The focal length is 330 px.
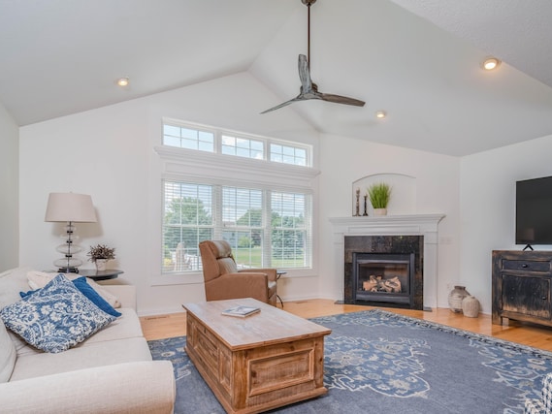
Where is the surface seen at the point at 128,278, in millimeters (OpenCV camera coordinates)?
(-1857, 905, 4217)

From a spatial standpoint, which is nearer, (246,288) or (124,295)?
(124,295)

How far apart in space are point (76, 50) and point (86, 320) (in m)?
2.16

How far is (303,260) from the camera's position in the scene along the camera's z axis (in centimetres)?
565

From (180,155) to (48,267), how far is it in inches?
80.3

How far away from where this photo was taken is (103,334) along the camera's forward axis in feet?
6.94

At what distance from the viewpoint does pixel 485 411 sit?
2017 millimetres

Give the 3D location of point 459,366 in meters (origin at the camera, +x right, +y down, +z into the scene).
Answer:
(1.47, 1.28, 2.69)

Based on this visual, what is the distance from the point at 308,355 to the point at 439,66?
10.3ft

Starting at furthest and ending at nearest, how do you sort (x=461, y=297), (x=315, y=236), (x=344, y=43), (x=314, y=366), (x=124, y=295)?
(x=315, y=236) > (x=461, y=297) > (x=344, y=43) > (x=124, y=295) > (x=314, y=366)

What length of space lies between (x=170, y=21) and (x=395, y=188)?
3937 millimetres

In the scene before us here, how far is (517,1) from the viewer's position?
187 centimetres

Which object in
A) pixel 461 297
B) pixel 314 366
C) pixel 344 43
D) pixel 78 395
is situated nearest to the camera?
pixel 78 395

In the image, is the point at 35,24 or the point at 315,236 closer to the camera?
the point at 35,24

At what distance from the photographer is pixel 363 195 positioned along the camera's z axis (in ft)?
18.2

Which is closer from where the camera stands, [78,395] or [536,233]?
[78,395]

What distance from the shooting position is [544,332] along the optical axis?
3.69 meters

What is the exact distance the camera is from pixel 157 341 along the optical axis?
127 inches

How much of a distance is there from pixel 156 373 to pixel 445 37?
355 cm

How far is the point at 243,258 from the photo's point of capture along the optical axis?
5118 millimetres

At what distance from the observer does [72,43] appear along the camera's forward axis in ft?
8.60

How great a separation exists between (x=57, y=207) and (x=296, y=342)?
8.81 ft

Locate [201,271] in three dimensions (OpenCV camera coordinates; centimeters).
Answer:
(-105, 92, 472)
